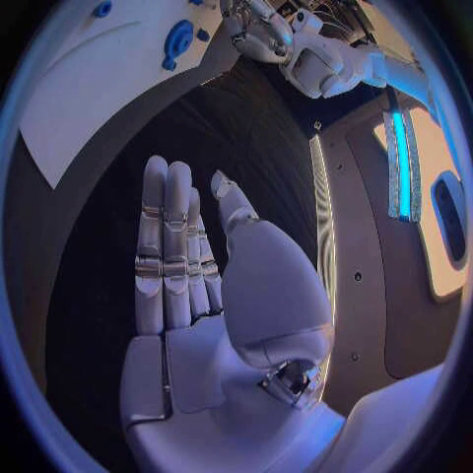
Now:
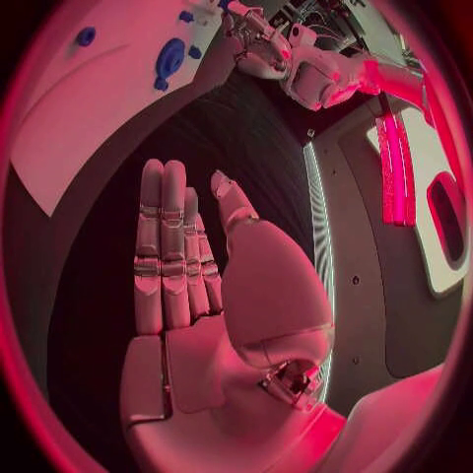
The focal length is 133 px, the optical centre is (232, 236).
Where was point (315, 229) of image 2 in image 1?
[319, 223]
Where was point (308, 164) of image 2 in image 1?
[314, 157]
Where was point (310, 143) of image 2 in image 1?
[317, 136]
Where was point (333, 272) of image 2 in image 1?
[335, 268]
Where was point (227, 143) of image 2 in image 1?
[233, 131]
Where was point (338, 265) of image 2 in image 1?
[340, 262]
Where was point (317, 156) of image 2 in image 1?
[323, 149]
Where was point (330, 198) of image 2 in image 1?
[335, 193]
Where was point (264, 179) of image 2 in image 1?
[270, 170]
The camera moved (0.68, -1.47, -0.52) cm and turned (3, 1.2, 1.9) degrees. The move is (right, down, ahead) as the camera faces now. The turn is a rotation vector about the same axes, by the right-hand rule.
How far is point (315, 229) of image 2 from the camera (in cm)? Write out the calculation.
In image 1: (319, 223)
Lens distortion: too large to triangulate
Depth by eye ≈ 144.0 cm
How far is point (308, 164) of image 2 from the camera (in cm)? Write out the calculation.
In image 1: (314, 157)
Lens distortion: too large to triangulate
Depth by eye ≈ 206.2 cm
